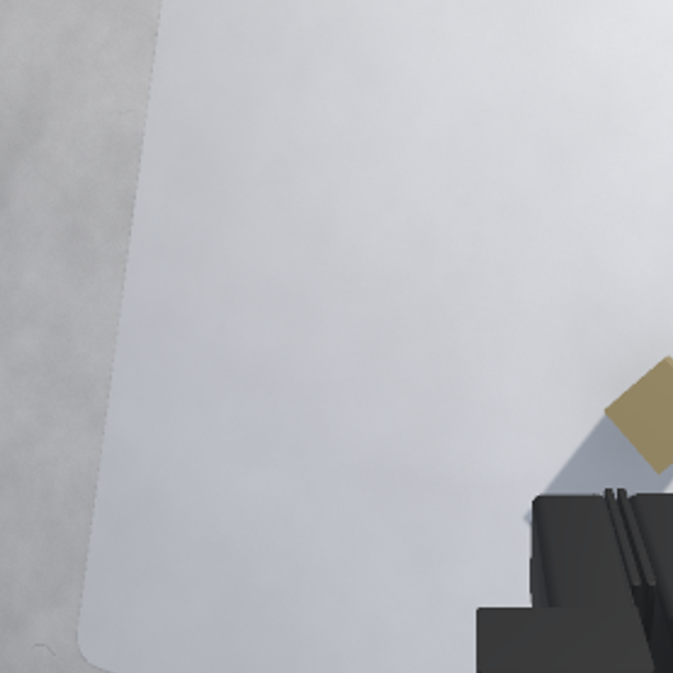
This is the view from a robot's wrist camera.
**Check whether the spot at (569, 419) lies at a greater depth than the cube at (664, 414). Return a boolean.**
true

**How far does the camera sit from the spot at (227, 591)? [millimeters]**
340 millimeters

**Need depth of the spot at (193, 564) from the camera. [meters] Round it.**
0.35 meters

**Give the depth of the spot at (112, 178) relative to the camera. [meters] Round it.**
0.36 meters

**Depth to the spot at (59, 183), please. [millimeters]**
377 millimeters

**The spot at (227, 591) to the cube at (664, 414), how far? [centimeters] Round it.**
19 centimeters

